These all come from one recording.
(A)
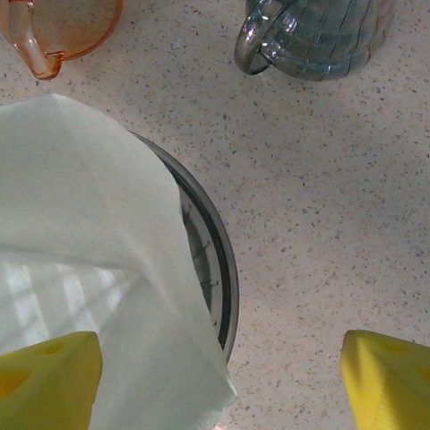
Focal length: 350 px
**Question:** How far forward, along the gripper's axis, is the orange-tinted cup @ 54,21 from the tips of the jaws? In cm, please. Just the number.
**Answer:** 25.9

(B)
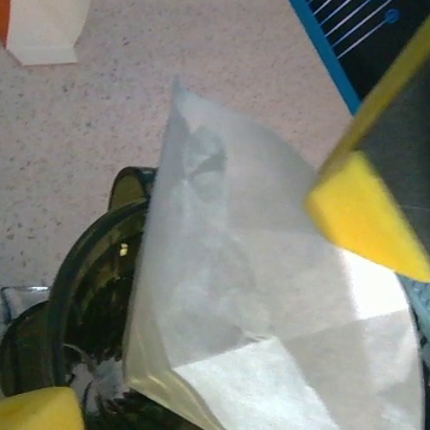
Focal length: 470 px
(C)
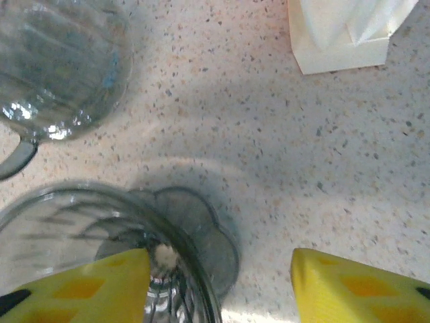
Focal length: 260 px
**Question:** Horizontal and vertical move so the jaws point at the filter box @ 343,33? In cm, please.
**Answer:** right by 6.4 and up by 7.3

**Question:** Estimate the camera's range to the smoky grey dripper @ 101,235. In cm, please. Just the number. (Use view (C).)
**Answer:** 13.4

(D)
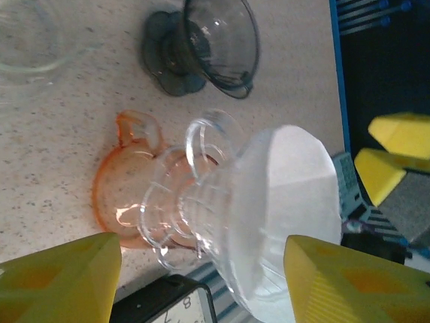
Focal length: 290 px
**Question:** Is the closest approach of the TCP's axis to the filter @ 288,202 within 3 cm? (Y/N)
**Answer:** N.

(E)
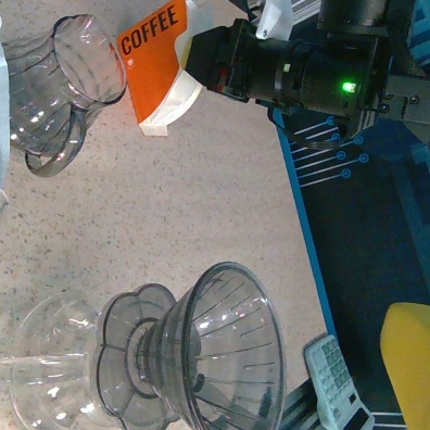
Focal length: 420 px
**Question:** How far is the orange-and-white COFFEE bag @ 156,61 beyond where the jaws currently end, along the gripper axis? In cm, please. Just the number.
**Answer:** 41.9

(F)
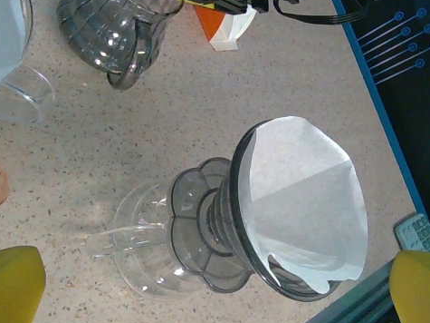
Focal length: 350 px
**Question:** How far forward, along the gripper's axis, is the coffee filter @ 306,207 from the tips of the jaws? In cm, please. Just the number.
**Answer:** 12.1

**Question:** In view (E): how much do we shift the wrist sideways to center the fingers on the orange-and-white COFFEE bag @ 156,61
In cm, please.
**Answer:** left by 3.4

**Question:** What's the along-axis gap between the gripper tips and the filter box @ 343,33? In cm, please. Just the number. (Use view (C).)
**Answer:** 8.2

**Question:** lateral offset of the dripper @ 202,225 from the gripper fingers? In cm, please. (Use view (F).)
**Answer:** left by 1.0

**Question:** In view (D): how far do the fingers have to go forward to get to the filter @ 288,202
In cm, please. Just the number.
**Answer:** 5.1

